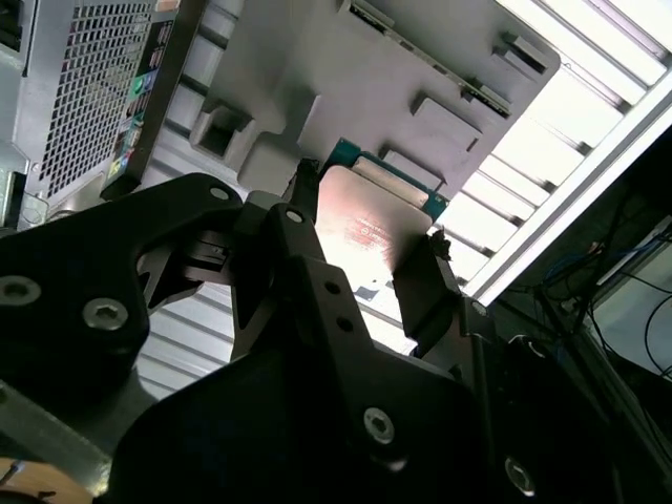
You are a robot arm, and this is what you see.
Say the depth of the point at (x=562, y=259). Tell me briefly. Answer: The range from the camera to the point at (x=562, y=259) is 53.6 in.
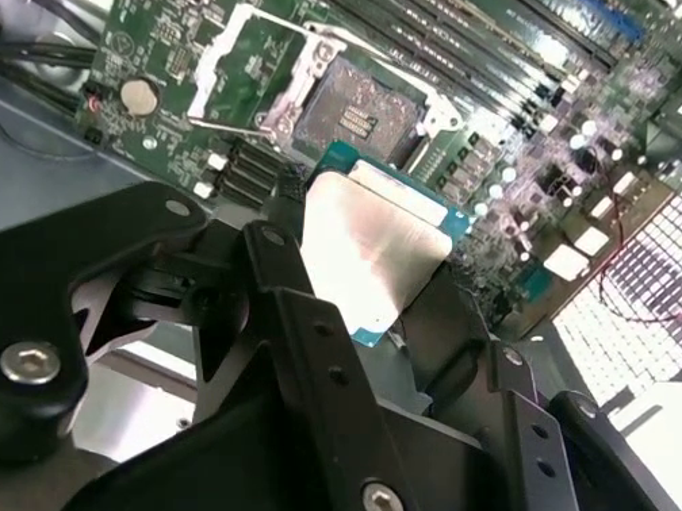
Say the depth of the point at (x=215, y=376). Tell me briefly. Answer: The range from the camera to the point at (x=215, y=376) is 3.8 in.
